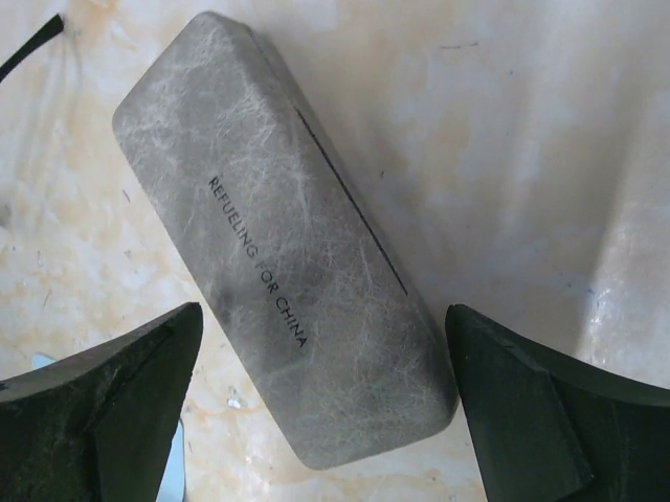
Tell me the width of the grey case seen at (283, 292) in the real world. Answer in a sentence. The real-world width of the grey case seen at (283, 292) is close to 7.0 centimetres.
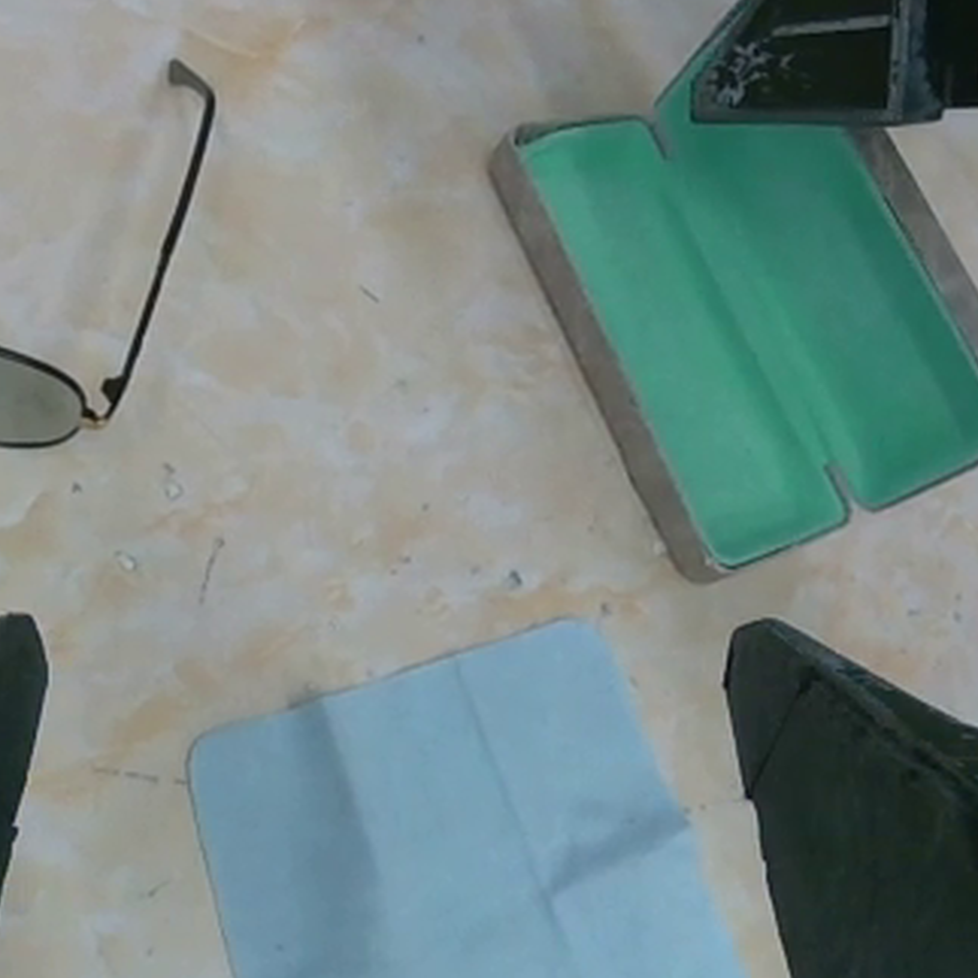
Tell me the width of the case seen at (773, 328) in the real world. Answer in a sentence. The real-world width of the case seen at (773, 328) is close to 11.0 centimetres.
